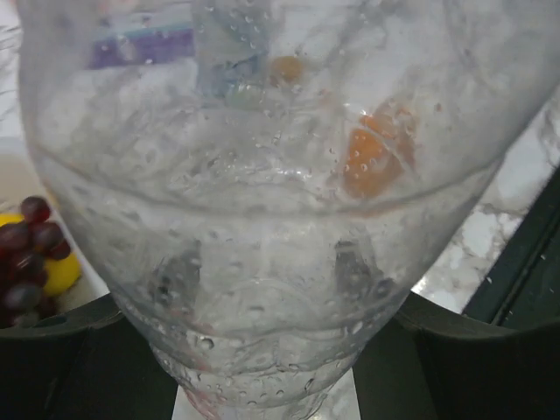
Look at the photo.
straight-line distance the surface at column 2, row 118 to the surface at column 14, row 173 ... 17 cm
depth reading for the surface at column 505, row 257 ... 37 cm
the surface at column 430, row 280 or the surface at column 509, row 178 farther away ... the surface at column 509, row 178
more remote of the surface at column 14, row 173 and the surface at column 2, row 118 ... the surface at column 2, row 118
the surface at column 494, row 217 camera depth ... 39 cm
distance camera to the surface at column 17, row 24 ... 44 cm
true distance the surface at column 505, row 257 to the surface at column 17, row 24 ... 66 cm
